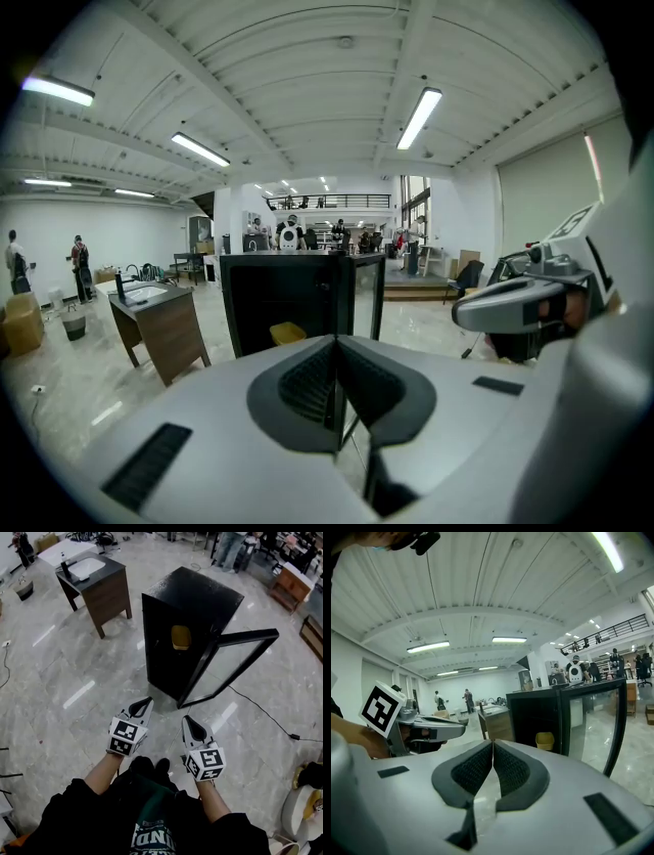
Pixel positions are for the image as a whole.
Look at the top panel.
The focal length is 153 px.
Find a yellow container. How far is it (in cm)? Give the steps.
Pixel: (287, 334)
Opposite edges: (272, 337), (301, 328)
Size in the image = √((301 − 272)² + (337 − 328)²) = 30 px
Physical size ≈ 12.8 cm
Depth = focal length × physical size / size in the image = 153 × 12.8 / 30 = 65.3 cm
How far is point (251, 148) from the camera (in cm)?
242.3
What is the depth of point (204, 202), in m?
4.04
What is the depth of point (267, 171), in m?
3.39
